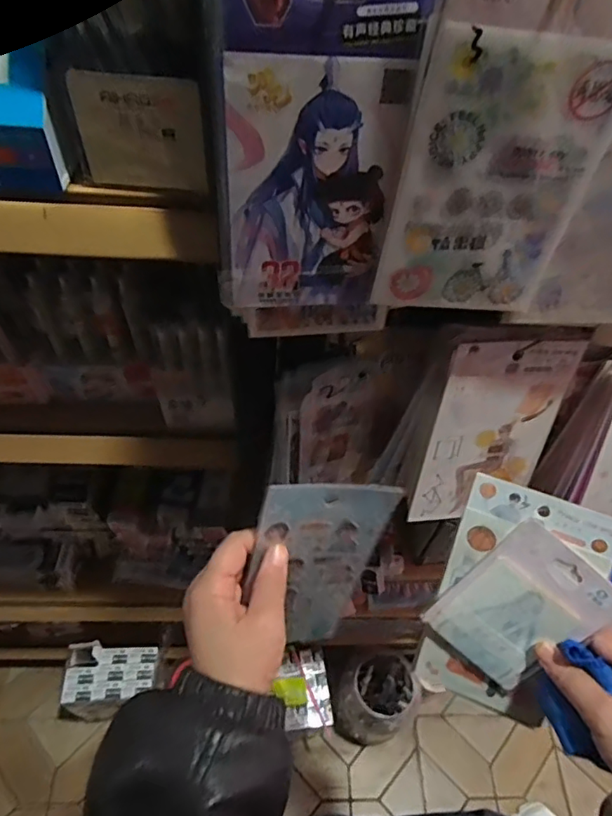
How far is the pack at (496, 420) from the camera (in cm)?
44.5
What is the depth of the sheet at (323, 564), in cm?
41.0
